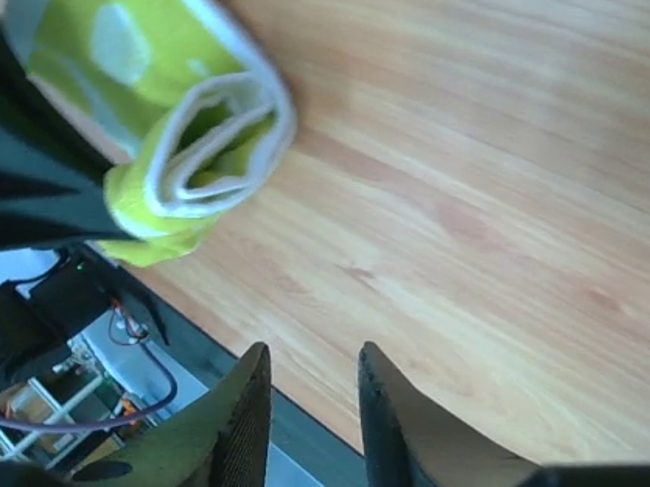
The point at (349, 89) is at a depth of 19.2 centimetres.
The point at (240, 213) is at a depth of 30.6 centimetres.
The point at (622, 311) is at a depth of 17.0 centimetres.
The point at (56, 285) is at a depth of 56.7 centimetres.
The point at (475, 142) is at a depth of 17.0 centimetres.
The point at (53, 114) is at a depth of 25.8 centimetres.
